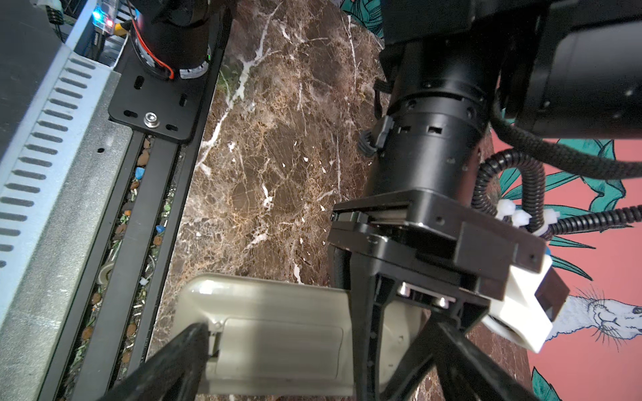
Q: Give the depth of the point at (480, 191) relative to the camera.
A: 0.131 m
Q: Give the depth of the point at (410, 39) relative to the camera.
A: 0.104 m
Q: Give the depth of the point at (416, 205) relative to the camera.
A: 0.080 m
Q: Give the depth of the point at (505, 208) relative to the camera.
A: 0.139 m
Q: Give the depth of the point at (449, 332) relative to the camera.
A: 0.082 m
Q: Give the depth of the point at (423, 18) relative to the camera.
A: 0.095 m
